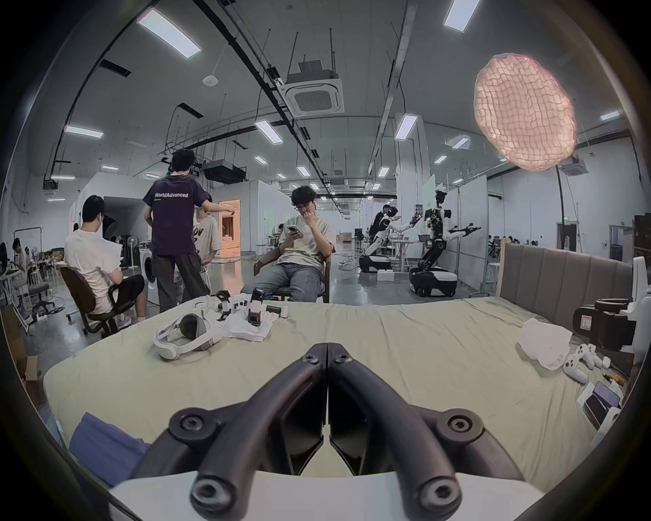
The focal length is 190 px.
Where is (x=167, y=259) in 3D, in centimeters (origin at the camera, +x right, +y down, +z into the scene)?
(-119.3, -1.0, 112.8)

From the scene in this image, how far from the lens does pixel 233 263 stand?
18.229ft

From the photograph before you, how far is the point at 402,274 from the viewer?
377.9 centimetres

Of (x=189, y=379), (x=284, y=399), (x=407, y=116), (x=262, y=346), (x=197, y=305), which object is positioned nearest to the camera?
(x=284, y=399)

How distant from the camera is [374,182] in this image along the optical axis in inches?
283.83

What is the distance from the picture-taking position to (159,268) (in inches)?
42.64

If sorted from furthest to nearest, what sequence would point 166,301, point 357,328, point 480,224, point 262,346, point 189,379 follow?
point 480,224, point 166,301, point 357,328, point 262,346, point 189,379

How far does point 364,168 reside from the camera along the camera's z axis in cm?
764.4

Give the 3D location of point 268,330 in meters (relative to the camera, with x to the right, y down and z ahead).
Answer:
(-0.219, 0.265, 0.677)

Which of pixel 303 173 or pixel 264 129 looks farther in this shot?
pixel 303 173

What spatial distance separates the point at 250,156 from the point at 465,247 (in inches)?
301.06

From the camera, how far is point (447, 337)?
0.601 m

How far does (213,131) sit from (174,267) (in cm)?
616.7

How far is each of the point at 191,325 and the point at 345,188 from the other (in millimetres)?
7988

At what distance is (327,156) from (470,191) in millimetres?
6314

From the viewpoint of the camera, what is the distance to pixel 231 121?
173.08 inches

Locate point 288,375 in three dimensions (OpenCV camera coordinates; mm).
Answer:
(-16, 50, 74)

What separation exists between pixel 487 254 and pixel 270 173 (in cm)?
789.3

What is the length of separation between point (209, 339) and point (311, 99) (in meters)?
3.684

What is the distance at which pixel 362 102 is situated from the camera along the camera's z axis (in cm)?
436.0

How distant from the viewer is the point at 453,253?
3.253m

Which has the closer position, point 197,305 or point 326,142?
point 197,305

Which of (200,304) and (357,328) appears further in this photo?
(200,304)
